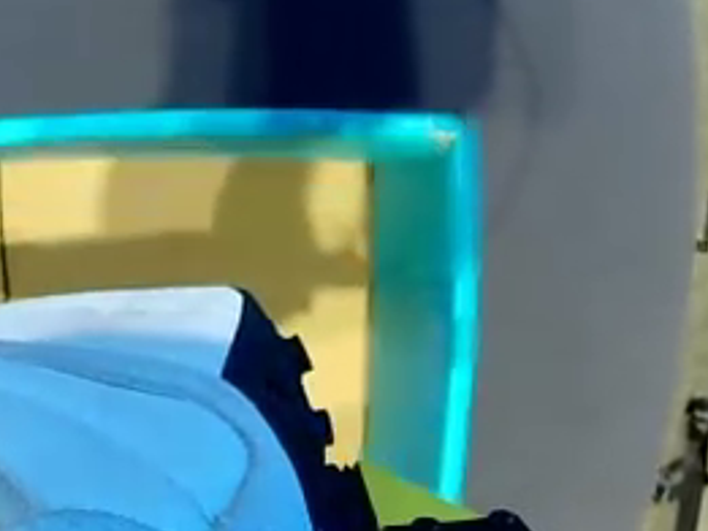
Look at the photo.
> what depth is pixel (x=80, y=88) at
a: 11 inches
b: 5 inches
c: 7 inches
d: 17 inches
a
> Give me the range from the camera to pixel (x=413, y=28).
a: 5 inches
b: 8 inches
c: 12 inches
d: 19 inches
c
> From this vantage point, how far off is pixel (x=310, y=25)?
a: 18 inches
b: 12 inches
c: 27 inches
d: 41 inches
b
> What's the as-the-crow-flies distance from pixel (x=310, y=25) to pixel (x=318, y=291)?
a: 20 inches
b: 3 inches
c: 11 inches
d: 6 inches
d
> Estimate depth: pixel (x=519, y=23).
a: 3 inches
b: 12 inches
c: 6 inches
b
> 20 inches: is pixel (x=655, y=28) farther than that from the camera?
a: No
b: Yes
a
